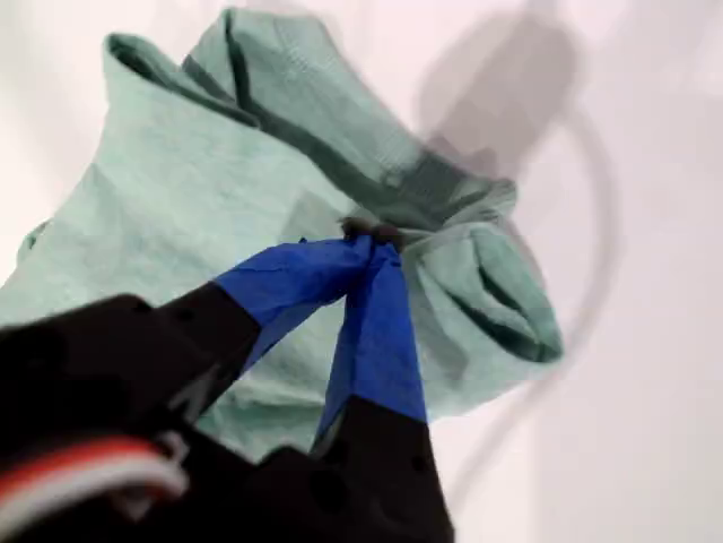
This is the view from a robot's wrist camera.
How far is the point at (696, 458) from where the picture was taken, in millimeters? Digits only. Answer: 200
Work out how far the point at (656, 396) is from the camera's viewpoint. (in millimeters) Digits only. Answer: 202
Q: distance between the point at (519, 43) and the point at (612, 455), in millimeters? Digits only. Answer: 156
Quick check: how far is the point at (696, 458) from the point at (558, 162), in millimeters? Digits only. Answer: 117
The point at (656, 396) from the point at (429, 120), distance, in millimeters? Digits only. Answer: 132
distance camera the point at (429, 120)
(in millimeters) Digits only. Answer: 215
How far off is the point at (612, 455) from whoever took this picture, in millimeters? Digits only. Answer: 207
